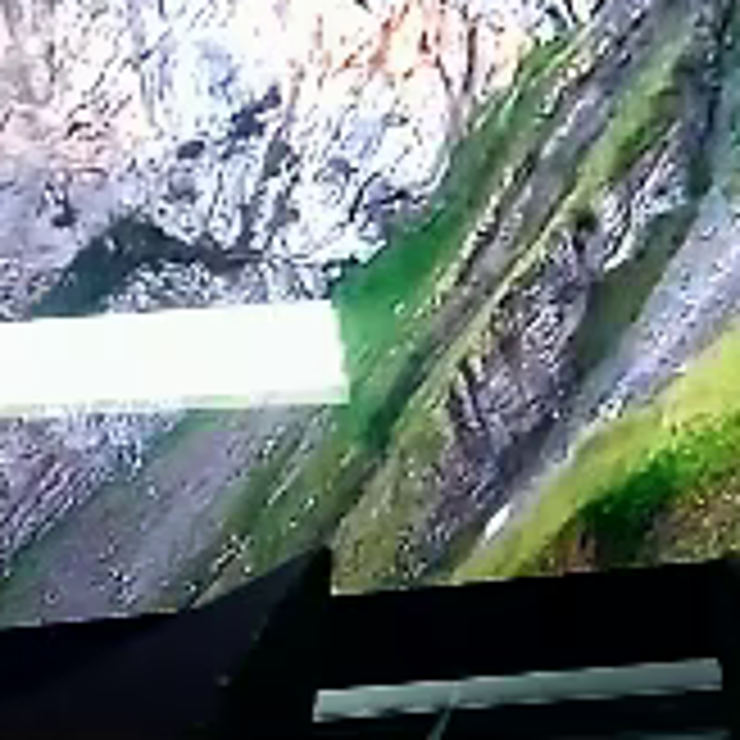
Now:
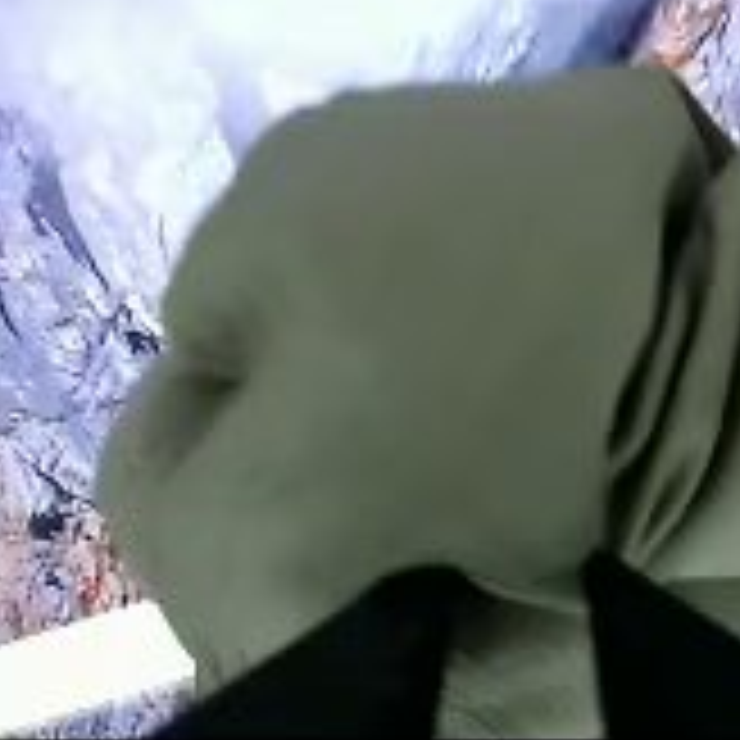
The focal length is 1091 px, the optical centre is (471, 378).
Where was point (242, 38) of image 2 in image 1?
out of view
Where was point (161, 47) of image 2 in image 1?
out of view
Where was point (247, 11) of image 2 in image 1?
out of view
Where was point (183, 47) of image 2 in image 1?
out of view
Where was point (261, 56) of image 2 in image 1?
out of view
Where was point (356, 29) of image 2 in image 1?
out of view
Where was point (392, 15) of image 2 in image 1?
out of view
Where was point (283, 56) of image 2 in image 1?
out of view
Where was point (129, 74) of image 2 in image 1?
out of view
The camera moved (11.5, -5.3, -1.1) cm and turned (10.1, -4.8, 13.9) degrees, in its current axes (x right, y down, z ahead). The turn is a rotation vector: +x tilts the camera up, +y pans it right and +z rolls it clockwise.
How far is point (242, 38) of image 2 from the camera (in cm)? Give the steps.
Match in image 1: out of view, so can't triangulate
Depth by eye ≈ 29.9 cm
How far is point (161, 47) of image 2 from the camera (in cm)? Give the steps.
Match in image 1: out of view, so can't triangulate
Depth by eye ≈ 30.4 cm
